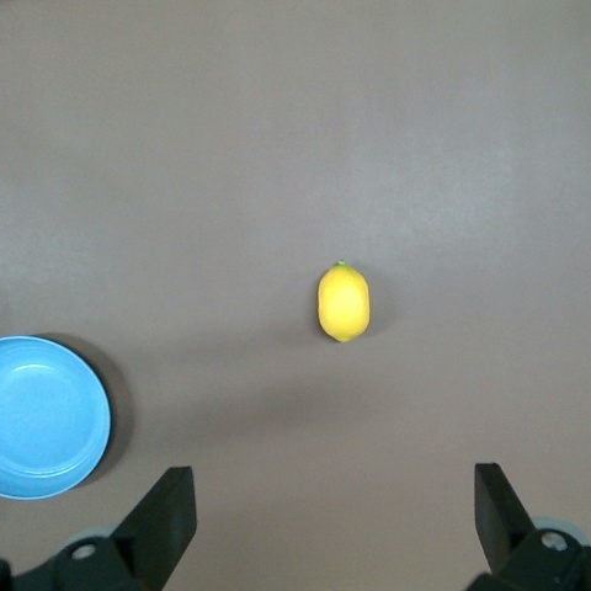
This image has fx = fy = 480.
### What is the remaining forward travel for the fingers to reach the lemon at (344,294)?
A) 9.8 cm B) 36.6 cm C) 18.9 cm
B)

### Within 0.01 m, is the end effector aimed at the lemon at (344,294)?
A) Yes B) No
B)

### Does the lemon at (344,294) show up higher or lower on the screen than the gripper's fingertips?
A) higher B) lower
A)

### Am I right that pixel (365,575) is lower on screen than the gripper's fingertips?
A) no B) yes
B)

